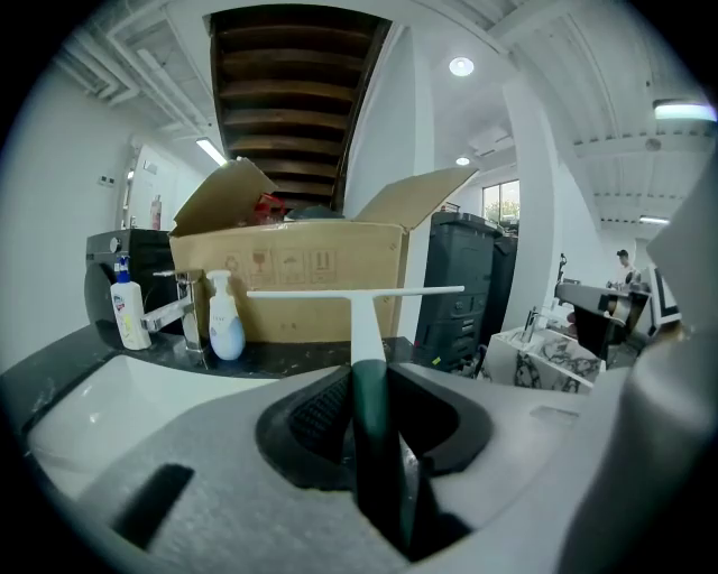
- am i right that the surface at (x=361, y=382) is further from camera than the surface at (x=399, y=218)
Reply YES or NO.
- NO
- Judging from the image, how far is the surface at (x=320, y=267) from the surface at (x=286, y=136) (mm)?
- Roughly 1867 millimeters.
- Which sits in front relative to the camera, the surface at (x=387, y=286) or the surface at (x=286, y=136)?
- Looks like the surface at (x=387, y=286).
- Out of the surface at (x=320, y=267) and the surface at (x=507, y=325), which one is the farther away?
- The surface at (x=507, y=325) lies farther out.
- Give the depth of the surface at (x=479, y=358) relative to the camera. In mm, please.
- 1031 millimeters or so.
